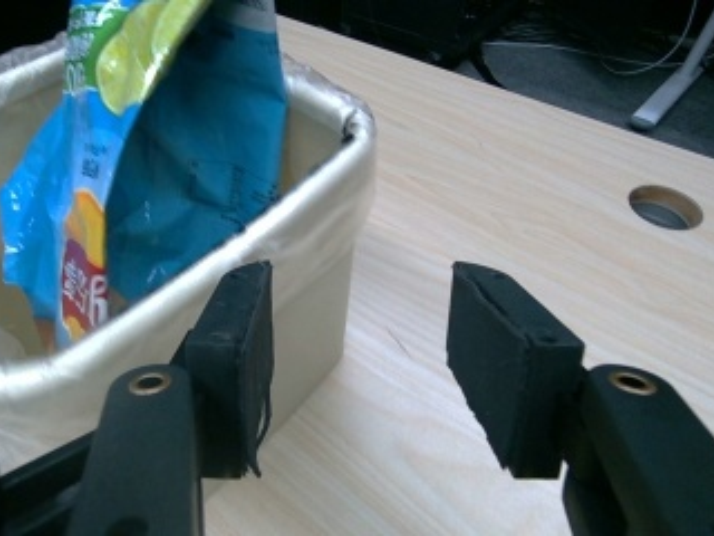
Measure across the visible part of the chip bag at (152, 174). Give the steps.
True span ≈ 11.8 cm
Opposite edges: (12, 174), (277, 174)
Span in pixels = 277 - 12 = 265 px
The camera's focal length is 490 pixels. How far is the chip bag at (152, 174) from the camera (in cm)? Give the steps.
Distance = focal length * true span / span in pixels = 490 * 11.8 / 265 = 21.8 cm
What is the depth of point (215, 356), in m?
0.071
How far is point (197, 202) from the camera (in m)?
0.237
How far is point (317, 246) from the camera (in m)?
0.169
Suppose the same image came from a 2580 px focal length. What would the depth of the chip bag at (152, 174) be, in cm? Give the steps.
Distance = focal length * true span / span in pixels = 2580 * 11.8 / 265 = 114.9 cm
